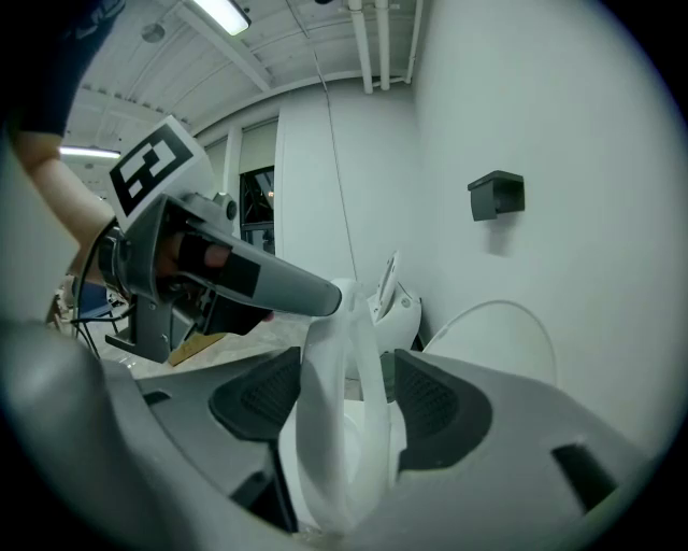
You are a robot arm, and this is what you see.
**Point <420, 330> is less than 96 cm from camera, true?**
No.

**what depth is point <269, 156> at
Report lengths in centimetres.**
171.7 cm.

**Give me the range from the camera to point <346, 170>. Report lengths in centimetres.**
145.5 cm.

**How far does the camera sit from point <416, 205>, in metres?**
1.395 m.

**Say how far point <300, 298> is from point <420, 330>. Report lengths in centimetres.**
144.1 cm.

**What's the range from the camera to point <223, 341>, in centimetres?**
121.2 cm.

